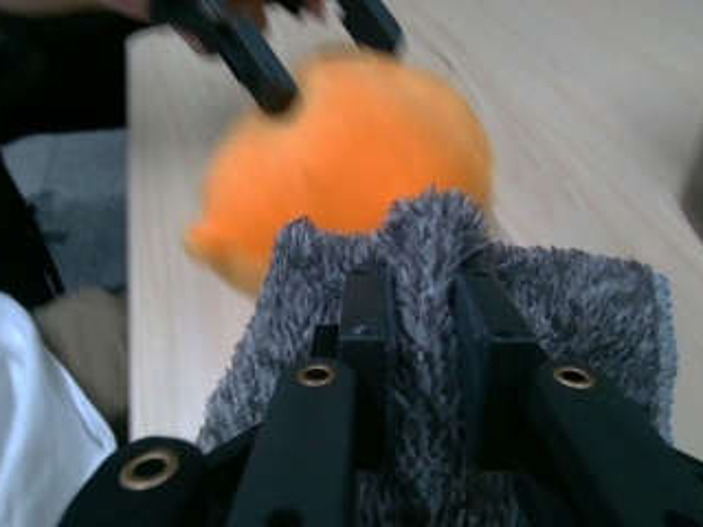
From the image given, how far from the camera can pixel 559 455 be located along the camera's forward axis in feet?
0.194

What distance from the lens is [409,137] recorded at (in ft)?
0.565

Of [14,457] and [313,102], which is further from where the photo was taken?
[14,457]

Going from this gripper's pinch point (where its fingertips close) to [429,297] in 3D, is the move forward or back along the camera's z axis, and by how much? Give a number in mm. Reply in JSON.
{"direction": "back", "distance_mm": 18}

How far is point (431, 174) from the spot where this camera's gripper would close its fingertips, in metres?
0.072

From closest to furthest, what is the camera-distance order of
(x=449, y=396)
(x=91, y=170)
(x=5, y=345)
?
1. (x=449, y=396)
2. (x=5, y=345)
3. (x=91, y=170)

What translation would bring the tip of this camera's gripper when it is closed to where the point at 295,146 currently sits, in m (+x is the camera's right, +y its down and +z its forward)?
(-0.033, -0.051, 0.062)

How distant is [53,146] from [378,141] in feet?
5.659

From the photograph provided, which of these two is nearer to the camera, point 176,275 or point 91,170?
point 176,275

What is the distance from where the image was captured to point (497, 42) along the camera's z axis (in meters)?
0.421

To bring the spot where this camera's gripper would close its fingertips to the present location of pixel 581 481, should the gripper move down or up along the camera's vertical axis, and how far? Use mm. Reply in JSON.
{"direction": "down", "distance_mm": 16}

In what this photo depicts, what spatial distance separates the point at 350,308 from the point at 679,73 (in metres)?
0.418

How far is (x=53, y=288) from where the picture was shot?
52.7cm

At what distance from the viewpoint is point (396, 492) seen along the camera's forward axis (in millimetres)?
82

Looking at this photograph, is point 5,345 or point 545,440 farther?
point 5,345

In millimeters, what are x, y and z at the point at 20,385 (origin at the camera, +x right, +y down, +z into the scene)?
(-193, 71, 284)

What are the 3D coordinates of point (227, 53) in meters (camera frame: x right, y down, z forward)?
(-0.051, -0.086, 0.197)

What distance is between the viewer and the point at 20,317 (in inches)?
13.03

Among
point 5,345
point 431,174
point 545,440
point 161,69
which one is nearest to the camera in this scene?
point 545,440

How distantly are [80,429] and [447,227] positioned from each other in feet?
0.917

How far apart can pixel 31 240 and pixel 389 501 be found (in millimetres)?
515

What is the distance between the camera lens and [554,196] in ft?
0.940

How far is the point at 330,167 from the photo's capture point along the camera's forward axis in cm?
16.9

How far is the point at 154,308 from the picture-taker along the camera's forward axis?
25.4cm

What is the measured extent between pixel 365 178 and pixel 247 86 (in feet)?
0.230

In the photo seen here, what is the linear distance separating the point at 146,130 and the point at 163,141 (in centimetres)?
2.3

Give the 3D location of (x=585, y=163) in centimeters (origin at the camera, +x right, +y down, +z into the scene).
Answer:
(15.3, -6.5, 30.5)
